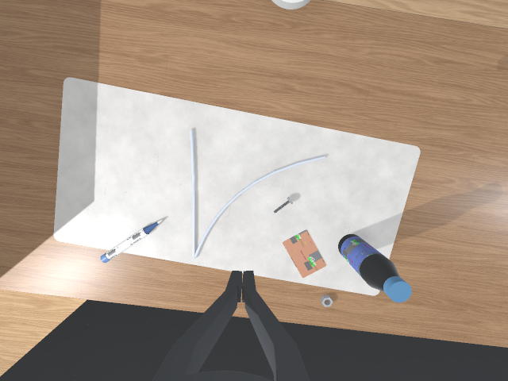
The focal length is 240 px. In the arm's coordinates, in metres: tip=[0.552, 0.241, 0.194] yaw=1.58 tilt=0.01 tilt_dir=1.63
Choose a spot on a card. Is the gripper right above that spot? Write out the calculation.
Card: pixel (304, 253)
Spot straight below the gripper: (248, 204)
Offset right in the image ≈ 0.109 m
Offset up in the image ≈ -0.099 m
Image right, in the arm's axes = (cos(yaw), sin(yaw)) = (cos(1.58), sin(1.58)) = (-0.009, 1.000)
Image up, in the arm's axes = (-sin(yaw), cos(yaw)) = (-1.000, -0.009)
Move = offset right × image right + offset up × image up = 0.109 × (-0.009, 1.000) + (-0.099) × (-1.000, -0.009) = (0.098, 0.110) m
New position = tip + move = (0.552, 0.241) + (0.098, 0.110) = (0.650, 0.351) m
Distance to move = √(0.098² + 0.110²) = 0.147 m
Lined up (within 0.02 m)? 0.147 ≥ 0.02, so no
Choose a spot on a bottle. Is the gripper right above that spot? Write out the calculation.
Bottle: pixel (374, 267)
Spot straight below the gripper: (248, 204)
Offset right in the image ≈ 0.184 m
Offset up in the image ≈ -0.070 m
Image right, in the arm's axes = (cos(yaw), sin(yaw)) = (cos(1.58), sin(1.58)) = (-0.009, 1.000)
Image up, in the arm's axes = (-sin(yaw), cos(yaw)) = (-1.000, -0.009)
Move = offset right × image right + offset up × image up = 0.184 × (-0.009, 1.000) + (-0.070) × (-1.000, -0.009) = (0.068, 0.185) m
New position = tip + move = (0.552, 0.241) + (0.068, 0.185) = (0.620, 0.426) m
Distance to move = √(0.068² + 0.185²) = 0.197 m
Lined up (within 0.02 m)? 0.197 ≥ 0.02, so no
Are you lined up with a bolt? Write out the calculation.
Bolt: pixel (283, 205)
Spot straight below the gripper: (248, 204)
Offset right in the image ≈ 0.067 m
Offset up in the image ≈ 0.000 m
Image right, in the arm's axes = (cos(yaw), sin(yaw)) = (cos(1.58), sin(1.58)) = (-0.009, 1.000)
Image up, in the arm's axes = (-sin(yaw), cos(yaw)) = (-1.000, -0.009)
Move = offset right × image right + offset up × image up = 0.067 × (-0.009, 1.000) + 0.000 × (-1.000, -0.009) = (-0.001, 0.067) m
New position = tip + move = (0.552, 0.241) + (-0.001, 0.067) = (0.551, 0.308) m
Distance to move = √((-0.001)² + 0.067²) = 0.067 m
Lined up (within 0.02 m)? 0.067 ≥ 0.02, so no
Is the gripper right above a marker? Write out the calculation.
Marker: pixel (128, 242)
Spot straight below the gripper: (248, 204)
Offset right in the image ≈ -0.223 m
Offset up in the image ≈ -0.066 m
Image right, in the arm's axes = (cos(yaw), sin(yaw)) = (cos(1.58), sin(1.58)) = (-0.009, 1.000)
Image up, in the arm's axes = (-sin(yaw), cos(yaw)) = (-1.000, -0.009)
Move = offset right × image right + offset up × image up = -0.223 × (-0.009, 1.000) + (-0.066) × (-1.000, -0.009) = (0.068, -0.222) m
New position = tip + move = (0.552, 0.241) + (0.068, -0.222) = (0.620, 0.019) m
Distance to move = √(0.068² + (-0.222)²) = 0.232 m
Lined up (within 0.02 m)? 0.232 ≥ 0.02, so no
